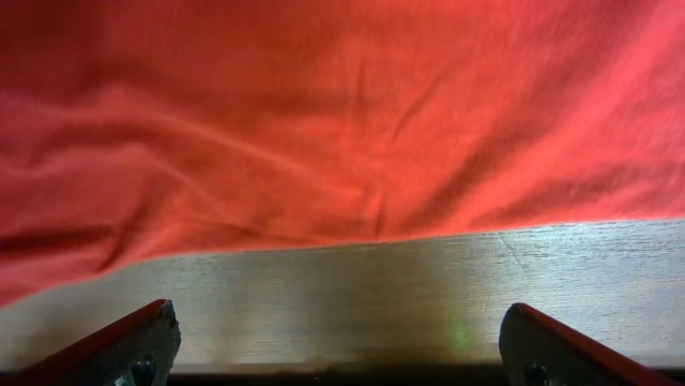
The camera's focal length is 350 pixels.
Measured from the camera, point (x=332, y=105) is 0.167 m away.
Relative to the camera, point (x=50, y=245) is deeper than point (x=602, y=212) by 0.058 m.
The z-distance from the camera to point (x=550, y=63) is 0.147 m.
The segment joining point (x=602, y=212) and point (x=50, y=245) has a length of 0.347 m.
Depth comparison of point (x=20, y=148) and point (x=229, y=85): the farther is point (x=20, y=148).
